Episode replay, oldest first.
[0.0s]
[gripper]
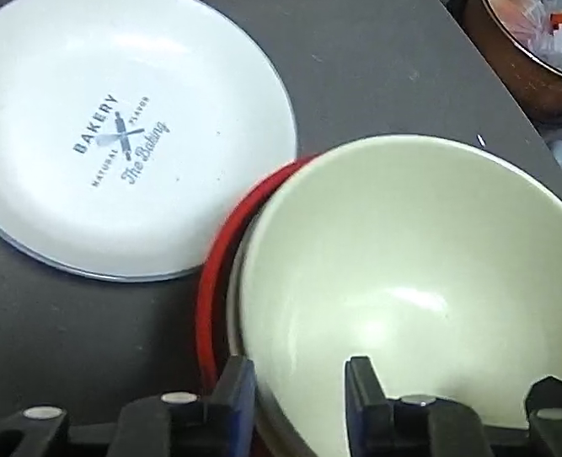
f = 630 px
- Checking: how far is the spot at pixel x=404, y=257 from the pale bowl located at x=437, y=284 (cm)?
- Roughly 2.0cm
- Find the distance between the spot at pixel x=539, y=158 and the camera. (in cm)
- Roughly 43.3cm
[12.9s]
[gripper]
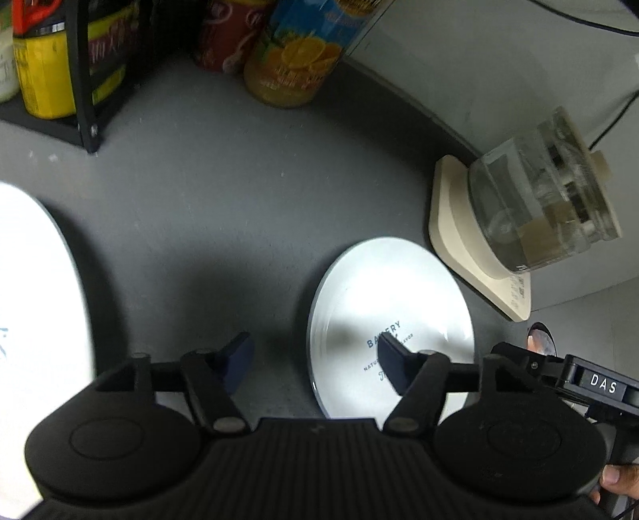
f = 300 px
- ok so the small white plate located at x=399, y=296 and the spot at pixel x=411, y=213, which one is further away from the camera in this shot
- The spot at pixel x=411, y=213
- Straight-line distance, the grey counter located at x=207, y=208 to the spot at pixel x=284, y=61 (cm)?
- Roughly 14.2cm
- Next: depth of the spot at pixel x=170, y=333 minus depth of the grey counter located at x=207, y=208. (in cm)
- Roughly -3.5cm
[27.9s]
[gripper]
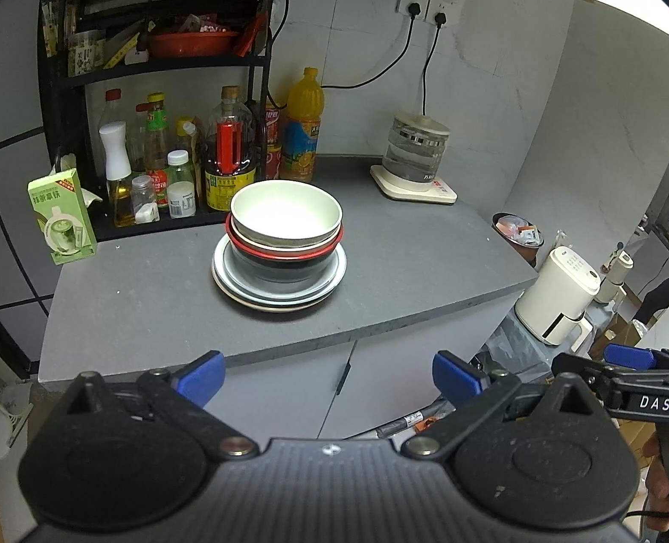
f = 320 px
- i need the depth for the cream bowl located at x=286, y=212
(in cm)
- Roughly 45.1cm
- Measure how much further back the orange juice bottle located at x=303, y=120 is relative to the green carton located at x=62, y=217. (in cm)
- Roughly 24.6cm
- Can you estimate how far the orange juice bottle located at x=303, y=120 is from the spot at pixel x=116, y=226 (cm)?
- Roughly 43.9cm
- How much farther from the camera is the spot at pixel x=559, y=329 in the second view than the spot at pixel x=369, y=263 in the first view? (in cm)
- 44.9cm
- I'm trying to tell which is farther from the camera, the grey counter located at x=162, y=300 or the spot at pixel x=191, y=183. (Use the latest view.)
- The spot at pixel x=191, y=183
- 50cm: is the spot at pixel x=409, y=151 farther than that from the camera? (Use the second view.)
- No
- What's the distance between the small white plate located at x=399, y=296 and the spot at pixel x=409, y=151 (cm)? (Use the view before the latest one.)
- Roughly 19.5cm
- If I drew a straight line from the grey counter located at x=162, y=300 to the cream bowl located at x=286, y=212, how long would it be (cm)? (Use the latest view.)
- Roughly 22.7cm
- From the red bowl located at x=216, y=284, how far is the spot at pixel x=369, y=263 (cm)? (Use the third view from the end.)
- Roughly 7.1cm
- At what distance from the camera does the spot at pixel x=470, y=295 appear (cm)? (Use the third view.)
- Roughly 55.3cm
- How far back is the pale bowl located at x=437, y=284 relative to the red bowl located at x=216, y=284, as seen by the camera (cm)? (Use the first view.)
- Roughly 5.0cm
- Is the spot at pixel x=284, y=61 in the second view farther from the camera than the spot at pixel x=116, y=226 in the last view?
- No
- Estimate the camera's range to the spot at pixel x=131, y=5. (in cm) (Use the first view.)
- Roughly 31.5cm
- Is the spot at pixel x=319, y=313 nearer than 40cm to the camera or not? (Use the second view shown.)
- Yes
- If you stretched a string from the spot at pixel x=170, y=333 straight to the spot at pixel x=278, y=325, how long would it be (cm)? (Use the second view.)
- Roughly 7.5cm
